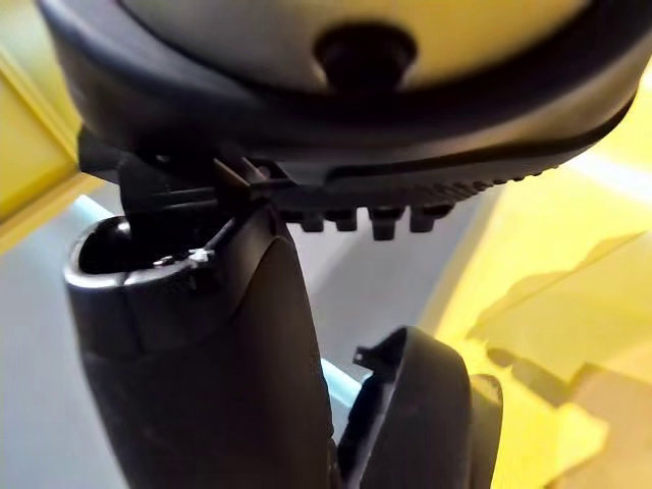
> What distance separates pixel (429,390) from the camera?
10.1 centimetres.
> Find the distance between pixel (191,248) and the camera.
6.1 centimetres.
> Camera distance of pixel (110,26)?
4.6 centimetres.
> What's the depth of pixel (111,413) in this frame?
5.8 centimetres.
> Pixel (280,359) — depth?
6.7 centimetres.
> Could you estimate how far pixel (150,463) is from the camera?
5.9 centimetres.
